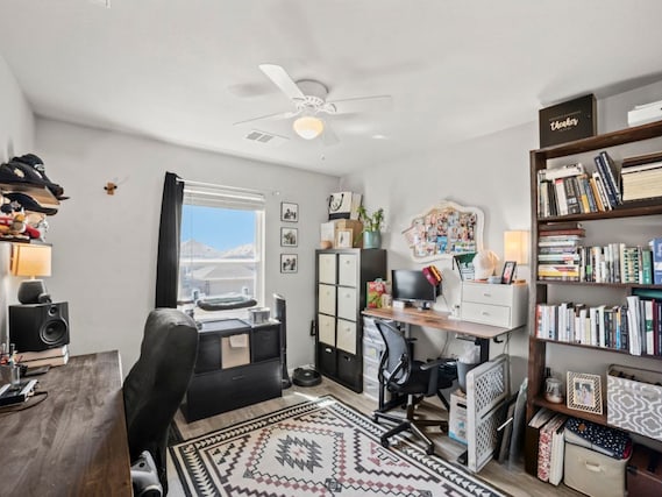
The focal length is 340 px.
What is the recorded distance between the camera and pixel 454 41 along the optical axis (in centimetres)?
163

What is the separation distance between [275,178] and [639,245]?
328 centimetres

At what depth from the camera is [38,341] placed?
1.94 metres

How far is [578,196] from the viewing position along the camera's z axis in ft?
6.91

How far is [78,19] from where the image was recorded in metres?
1.56

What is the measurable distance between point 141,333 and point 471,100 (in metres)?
3.30

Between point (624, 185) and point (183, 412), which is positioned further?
point (183, 412)

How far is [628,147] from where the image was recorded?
2.08 meters

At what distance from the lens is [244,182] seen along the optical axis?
3756mm

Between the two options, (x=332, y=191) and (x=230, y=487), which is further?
(x=332, y=191)

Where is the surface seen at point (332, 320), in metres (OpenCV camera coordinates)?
(0.02, 0.82, 3.90)

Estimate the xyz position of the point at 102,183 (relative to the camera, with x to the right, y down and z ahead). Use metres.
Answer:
(-1.93, -0.55, 2.98)

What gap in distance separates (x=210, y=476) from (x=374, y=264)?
230 cm

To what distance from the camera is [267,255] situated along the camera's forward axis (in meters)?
3.88

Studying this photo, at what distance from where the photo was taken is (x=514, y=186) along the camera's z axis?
2.72 meters

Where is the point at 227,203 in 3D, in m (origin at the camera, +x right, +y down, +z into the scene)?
(-1.09, -0.48, 3.65)

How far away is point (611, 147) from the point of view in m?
2.14

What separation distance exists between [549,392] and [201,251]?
3233mm

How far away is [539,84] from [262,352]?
308cm

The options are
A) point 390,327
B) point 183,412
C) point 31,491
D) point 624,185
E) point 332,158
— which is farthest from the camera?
point 332,158

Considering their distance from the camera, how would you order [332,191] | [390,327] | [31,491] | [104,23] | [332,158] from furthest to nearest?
[332,191]
[332,158]
[390,327]
[104,23]
[31,491]

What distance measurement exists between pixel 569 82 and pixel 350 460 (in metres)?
2.80
